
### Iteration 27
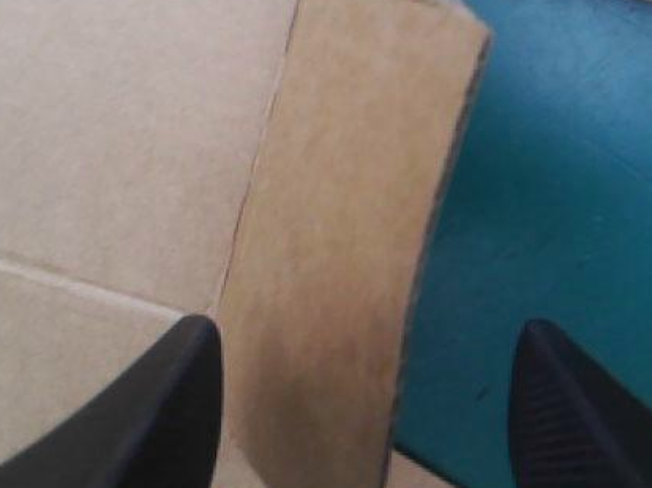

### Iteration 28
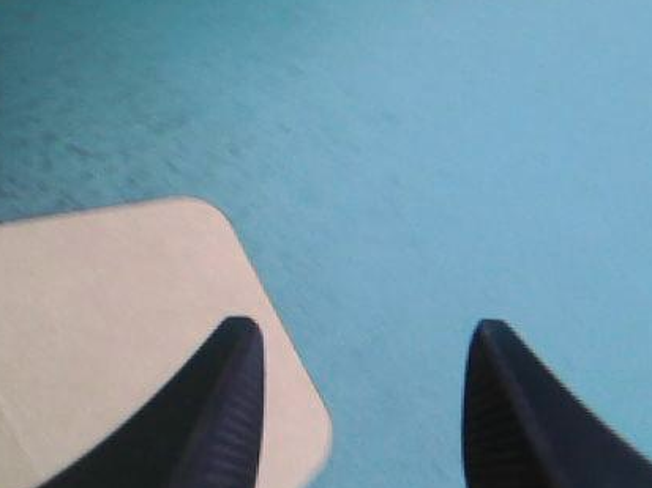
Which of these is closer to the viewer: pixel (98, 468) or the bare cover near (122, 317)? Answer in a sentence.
That's pixel (98, 468).
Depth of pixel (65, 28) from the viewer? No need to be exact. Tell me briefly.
11 inches or so.
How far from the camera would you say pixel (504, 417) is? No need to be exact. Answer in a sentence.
It's about 4 inches away.
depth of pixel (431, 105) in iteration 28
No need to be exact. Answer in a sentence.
The camera is 13 inches from pixel (431, 105) in iteration 28.
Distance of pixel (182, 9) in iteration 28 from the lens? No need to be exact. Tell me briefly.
12 inches from the camera.
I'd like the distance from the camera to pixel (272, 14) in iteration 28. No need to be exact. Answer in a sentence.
I'd say 12 inches.
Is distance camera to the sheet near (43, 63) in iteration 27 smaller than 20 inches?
yep
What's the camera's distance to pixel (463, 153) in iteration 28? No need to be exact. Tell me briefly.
13 inches or so.
